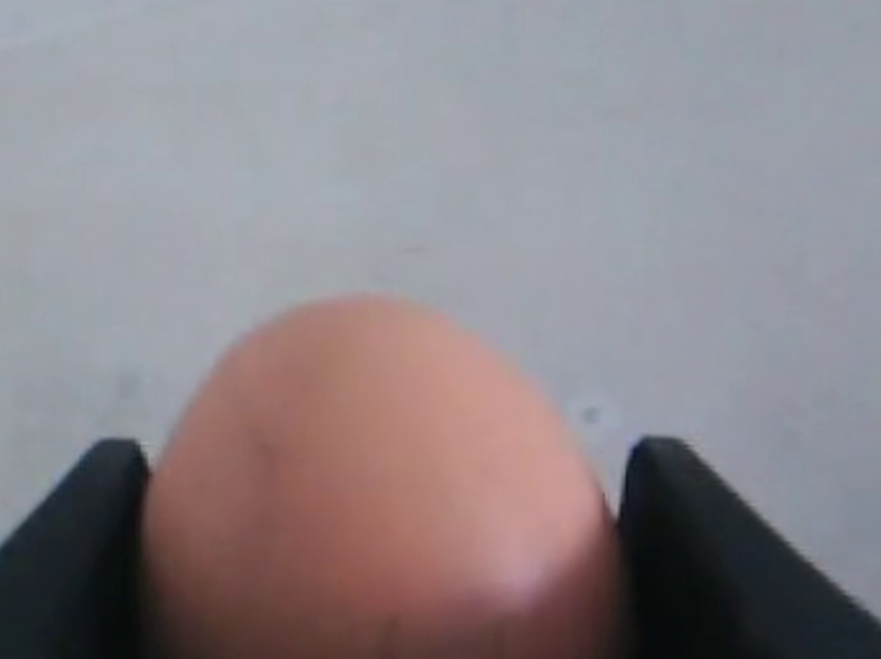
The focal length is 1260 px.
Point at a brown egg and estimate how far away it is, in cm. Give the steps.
Location: (384, 581)
Edges: (144, 578), (621, 578)
Size in pixels = 621 - 144 = 477 px
Actual size ≈ 3.8 cm
Depth = focal length * actual size / size in pixels = 1260 * 3.8 / 477 = 10.0 cm
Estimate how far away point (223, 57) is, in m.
0.235
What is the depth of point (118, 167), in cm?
22.8
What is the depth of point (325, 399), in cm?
10.0
